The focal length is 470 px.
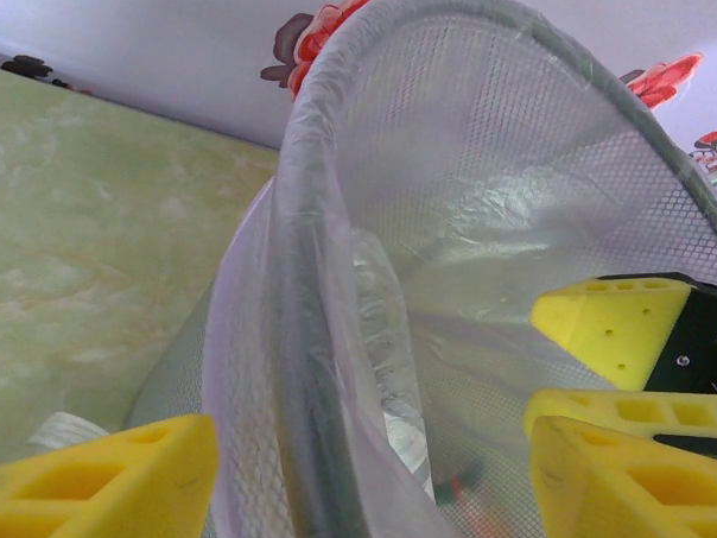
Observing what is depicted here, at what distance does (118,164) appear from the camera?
35.8cm

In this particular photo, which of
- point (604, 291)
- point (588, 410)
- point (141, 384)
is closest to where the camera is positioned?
point (588, 410)

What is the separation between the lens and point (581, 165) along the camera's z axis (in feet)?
0.765

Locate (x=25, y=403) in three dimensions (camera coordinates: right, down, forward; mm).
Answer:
(-191, 77, 268)

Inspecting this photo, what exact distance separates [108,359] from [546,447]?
0.951 feet

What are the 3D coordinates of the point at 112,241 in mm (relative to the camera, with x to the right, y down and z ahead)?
(-175, -19, 333)

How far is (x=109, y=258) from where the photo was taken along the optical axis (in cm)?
32.7

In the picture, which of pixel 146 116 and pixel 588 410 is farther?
pixel 146 116

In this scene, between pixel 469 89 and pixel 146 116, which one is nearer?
pixel 469 89

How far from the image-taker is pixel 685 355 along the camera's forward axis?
19.5cm

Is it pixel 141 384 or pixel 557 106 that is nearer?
pixel 557 106

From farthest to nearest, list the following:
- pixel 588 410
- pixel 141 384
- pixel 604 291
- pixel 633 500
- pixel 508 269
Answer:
pixel 141 384 > pixel 508 269 > pixel 604 291 > pixel 588 410 > pixel 633 500

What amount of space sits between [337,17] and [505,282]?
241 millimetres

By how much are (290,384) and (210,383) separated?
2.22 inches

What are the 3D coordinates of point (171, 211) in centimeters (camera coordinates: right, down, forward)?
(-14.7, -4.5, 36.8)

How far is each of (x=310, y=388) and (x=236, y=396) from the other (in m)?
0.042

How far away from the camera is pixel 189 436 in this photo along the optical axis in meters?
0.084

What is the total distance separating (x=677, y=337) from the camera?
0.194m

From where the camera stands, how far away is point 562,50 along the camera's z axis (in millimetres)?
188

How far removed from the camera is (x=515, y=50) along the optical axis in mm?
179

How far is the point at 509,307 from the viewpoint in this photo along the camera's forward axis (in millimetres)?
281

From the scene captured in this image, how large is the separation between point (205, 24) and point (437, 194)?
0.237 meters

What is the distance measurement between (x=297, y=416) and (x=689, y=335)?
198mm
